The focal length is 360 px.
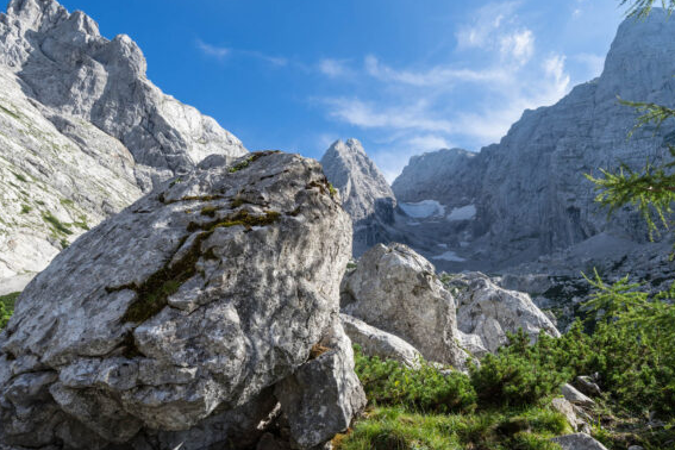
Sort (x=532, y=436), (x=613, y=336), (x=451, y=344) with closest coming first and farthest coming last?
(x=532, y=436) → (x=613, y=336) → (x=451, y=344)

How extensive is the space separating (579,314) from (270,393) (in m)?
80.0

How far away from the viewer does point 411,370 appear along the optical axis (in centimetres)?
917

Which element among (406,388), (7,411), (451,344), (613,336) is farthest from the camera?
(451,344)

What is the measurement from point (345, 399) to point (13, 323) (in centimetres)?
628

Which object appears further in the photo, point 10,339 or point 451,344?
point 451,344

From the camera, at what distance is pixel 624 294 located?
18.4 feet

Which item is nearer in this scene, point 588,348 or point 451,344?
point 588,348

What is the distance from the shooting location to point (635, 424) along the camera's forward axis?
8.05 metres

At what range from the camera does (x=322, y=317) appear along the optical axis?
23.4 ft

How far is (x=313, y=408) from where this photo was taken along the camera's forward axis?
650cm

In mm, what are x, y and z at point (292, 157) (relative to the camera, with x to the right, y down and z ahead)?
(-1102, -1666, 8724)

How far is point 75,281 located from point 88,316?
121cm

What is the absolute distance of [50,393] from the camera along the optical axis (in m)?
5.40

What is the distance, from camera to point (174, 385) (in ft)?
17.0

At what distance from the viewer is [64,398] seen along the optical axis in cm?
521

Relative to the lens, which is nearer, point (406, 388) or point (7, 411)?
point (7, 411)

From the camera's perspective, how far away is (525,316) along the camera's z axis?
21808mm

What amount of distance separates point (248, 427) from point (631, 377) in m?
10.1

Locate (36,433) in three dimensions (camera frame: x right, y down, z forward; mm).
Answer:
(-4452, 3083, 5468)

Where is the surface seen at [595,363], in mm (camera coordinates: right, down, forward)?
(8254, 4407, 11303)

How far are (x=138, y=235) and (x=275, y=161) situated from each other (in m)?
3.44

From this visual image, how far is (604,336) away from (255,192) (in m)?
13.1
